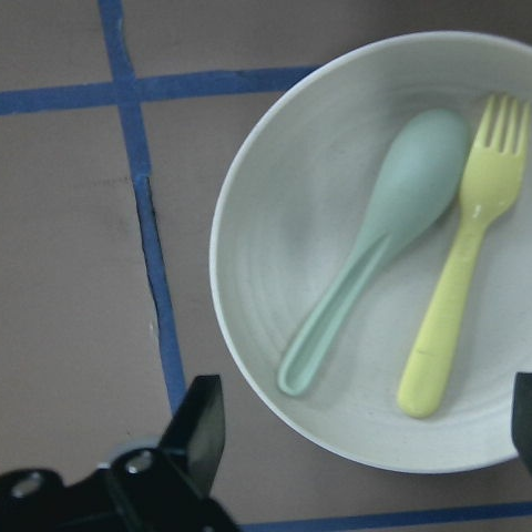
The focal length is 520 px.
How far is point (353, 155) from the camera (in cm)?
23.7
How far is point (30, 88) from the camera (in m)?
0.223
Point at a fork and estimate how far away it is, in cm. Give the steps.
Pixel: (492, 177)
Edges: (420, 417), (516, 100)
Apparent size = √((516 - 420)² + (417 - 100)²) = 331 px
True size ≈ 15.4 cm
Distance = focal length · true size / apparent size = 520 · 15.4 / 331 = 24.2 cm
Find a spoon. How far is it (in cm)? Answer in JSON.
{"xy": [423, 163], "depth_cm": 22.1}
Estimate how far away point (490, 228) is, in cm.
24.9
